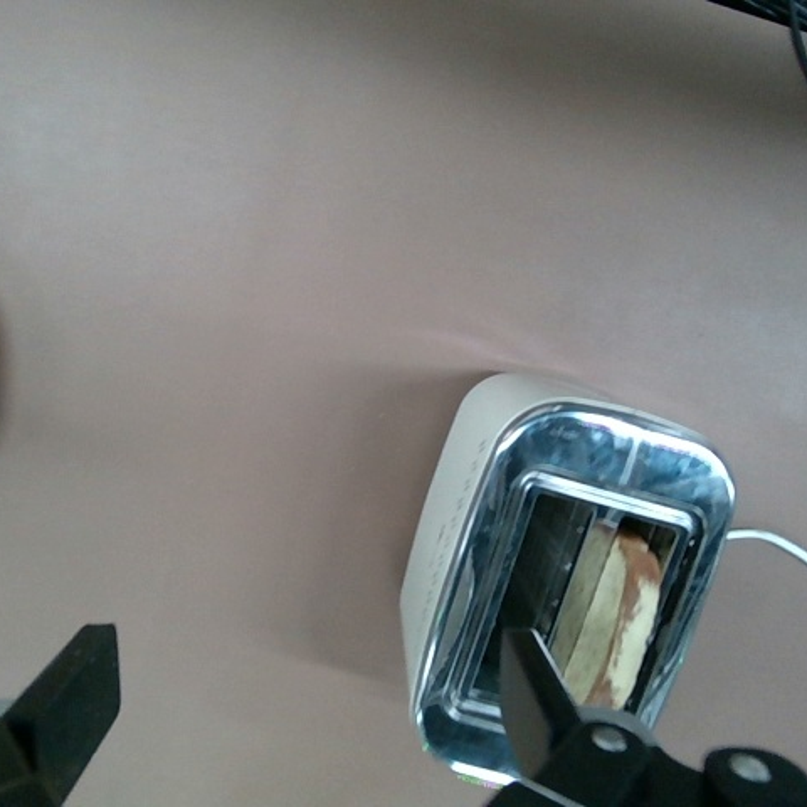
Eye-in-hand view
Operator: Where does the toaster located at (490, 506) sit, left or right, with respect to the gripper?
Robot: Right.
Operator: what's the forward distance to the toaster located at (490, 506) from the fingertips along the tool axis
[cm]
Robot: 21 centimetres.
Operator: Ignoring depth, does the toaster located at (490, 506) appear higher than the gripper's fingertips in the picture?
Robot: Yes.
